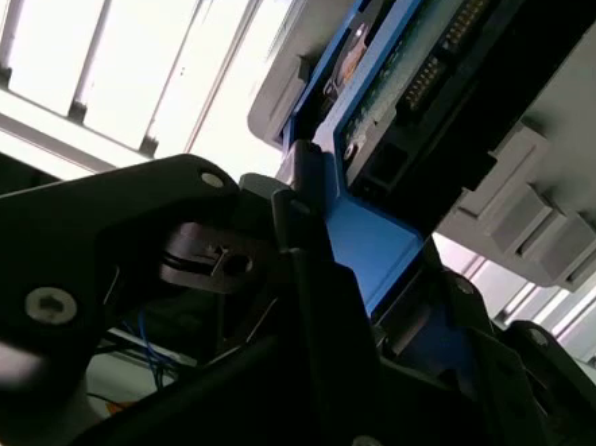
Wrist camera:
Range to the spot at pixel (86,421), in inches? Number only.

2.6

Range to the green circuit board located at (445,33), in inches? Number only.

4.4

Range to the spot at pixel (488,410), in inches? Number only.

3.2

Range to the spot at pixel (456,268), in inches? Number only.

12.6

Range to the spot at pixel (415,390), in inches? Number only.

3.4

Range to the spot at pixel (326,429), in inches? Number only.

2.5

